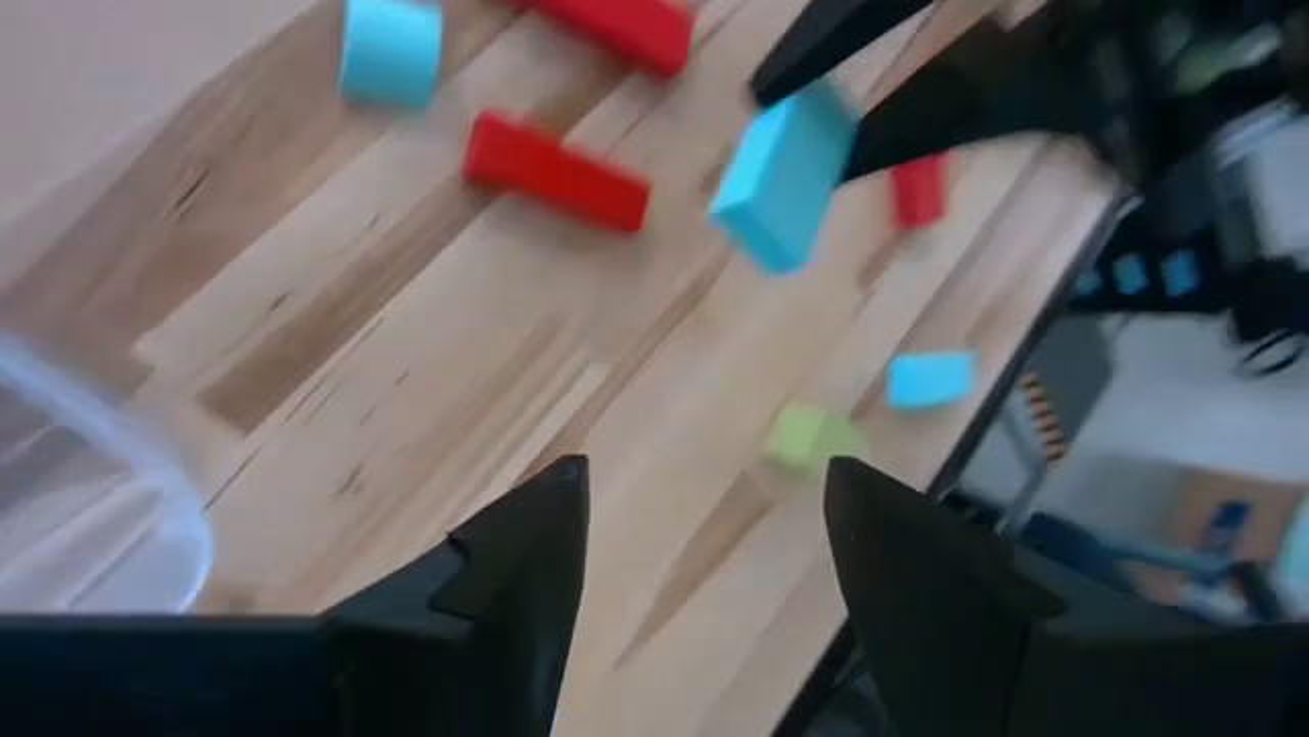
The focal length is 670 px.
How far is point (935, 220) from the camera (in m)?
0.390
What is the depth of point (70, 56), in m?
0.193
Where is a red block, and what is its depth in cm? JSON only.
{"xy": [520, 160], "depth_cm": 25.3}
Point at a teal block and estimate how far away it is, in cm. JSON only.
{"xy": [379, 64], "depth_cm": 22.5}
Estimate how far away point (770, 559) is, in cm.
36.5
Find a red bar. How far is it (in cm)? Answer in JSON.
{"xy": [921, 185], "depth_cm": 37.9}
